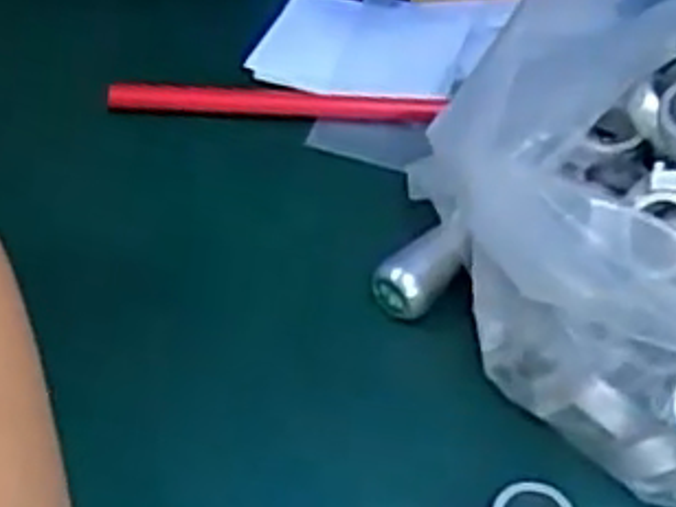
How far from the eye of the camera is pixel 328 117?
0.485 metres

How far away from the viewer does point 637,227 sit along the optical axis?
356 mm

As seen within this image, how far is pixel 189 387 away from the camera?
418 mm

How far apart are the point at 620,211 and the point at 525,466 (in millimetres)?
85

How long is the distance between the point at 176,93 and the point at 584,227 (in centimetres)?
19.1

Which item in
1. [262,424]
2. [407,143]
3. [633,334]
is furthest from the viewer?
[407,143]

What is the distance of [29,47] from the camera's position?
1.629 ft

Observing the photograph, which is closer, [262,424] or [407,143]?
[262,424]

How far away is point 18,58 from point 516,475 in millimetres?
256

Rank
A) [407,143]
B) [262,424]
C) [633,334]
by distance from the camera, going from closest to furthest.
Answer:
[633,334] < [262,424] < [407,143]

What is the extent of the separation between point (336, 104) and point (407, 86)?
0.030 metres

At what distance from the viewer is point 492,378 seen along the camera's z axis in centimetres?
40.0

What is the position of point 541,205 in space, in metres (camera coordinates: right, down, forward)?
(0.060, -0.014, 0.369)

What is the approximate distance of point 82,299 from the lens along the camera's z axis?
0.445 meters

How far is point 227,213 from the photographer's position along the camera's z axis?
46.2cm

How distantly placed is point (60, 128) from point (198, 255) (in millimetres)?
78

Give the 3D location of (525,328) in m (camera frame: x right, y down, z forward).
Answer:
(0.059, 0.024, 0.395)

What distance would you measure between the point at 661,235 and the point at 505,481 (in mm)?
89

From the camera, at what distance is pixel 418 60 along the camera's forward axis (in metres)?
0.502

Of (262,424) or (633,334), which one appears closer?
(633,334)

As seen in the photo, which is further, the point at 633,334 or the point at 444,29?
the point at 444,29

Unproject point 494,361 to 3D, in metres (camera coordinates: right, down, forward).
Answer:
(0.050, 0.034, 0.395)

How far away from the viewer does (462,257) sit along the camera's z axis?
430 millimetres
